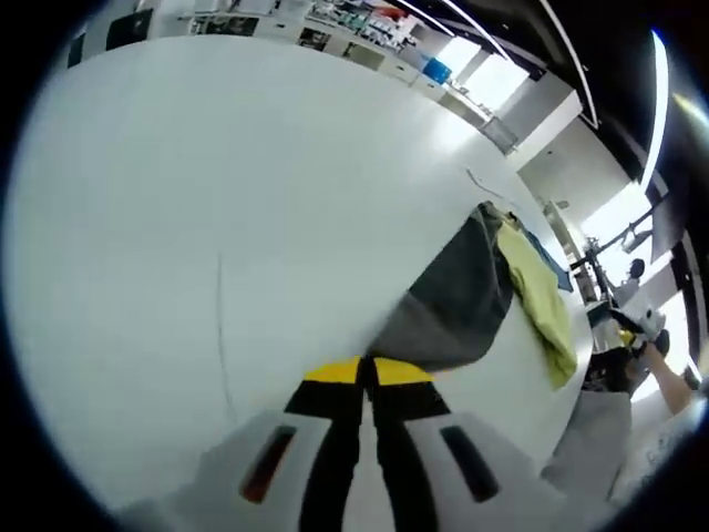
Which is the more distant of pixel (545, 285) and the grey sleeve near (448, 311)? pixel (545, 285)
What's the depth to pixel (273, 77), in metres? 0.310
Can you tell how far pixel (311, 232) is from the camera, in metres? 0.184
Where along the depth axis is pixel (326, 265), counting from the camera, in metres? 0.175
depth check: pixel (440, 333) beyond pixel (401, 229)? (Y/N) N
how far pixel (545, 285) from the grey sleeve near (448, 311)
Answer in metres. 0.374
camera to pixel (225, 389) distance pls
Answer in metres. 0.100
